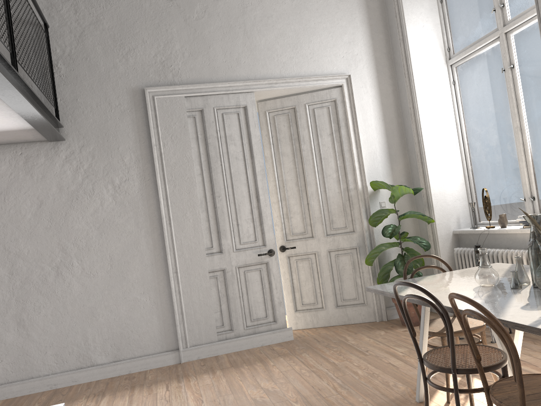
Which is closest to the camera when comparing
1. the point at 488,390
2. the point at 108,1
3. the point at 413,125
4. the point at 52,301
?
the point at 488,390

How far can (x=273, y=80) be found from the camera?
5.33 m

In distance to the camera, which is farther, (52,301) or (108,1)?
(108,1)

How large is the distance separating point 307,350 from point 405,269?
1682mm

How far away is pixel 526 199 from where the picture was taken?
4577mm

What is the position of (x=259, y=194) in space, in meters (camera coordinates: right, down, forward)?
(-0.13, -0.14, 5.26)

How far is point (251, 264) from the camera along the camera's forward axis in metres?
5.18

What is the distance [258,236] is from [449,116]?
8.62 ft

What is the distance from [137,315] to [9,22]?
2914 millimetres

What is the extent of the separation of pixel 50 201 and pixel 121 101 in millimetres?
1264

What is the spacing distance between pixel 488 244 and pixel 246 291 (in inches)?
103

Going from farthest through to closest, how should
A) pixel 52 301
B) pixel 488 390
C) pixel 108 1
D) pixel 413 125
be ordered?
pixel 413 125, pixel 108 1, pixel 52 301, pixel 488 390

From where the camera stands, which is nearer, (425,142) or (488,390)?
(488,390)

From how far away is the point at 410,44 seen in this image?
212 inches

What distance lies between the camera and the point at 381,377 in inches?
145

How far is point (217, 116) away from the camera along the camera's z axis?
522cm

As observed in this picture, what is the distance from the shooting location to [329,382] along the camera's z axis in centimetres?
373

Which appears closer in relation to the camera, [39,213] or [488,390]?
[488,390]

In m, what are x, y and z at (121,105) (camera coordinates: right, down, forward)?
(-1.58, -1.07, 4.95)

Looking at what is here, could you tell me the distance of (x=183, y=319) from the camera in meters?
4.95

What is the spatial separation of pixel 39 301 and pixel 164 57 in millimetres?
2838

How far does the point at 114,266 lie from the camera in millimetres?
4837

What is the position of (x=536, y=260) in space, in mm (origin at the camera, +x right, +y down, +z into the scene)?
(1423, 288, 2506)
